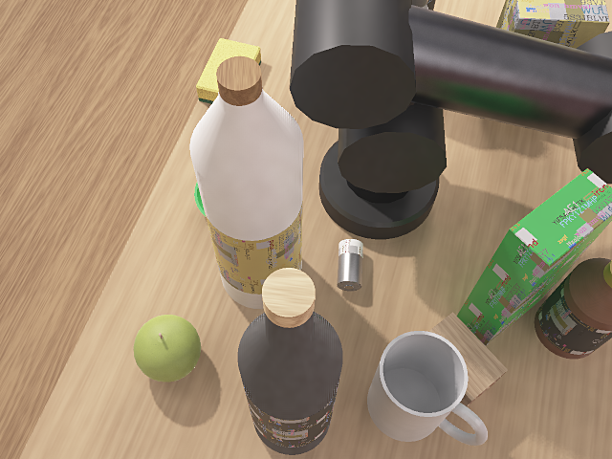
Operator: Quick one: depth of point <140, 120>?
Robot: approx. 1966 millimetres
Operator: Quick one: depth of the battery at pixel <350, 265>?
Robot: approx. 672 millimetres
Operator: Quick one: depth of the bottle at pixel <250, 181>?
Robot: approx. 467 millimetres
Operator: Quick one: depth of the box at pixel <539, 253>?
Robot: approx. 496 millimetres
